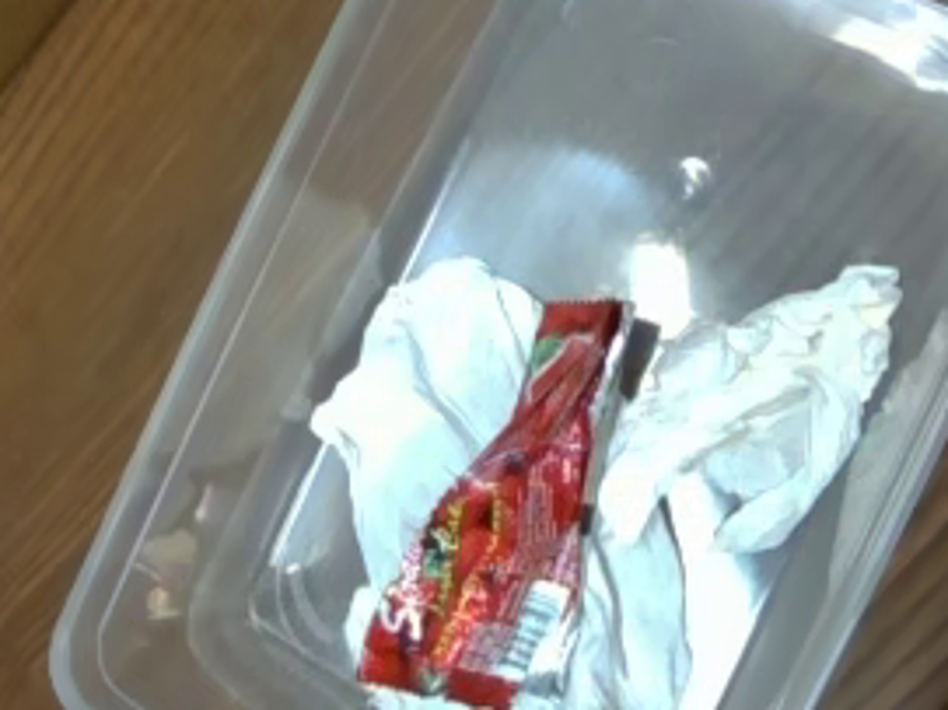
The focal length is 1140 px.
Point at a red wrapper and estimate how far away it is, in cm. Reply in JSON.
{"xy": [505, 526], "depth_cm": 34.5}
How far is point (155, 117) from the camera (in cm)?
45.6
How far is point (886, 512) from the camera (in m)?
0.27
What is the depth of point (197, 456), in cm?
33.8
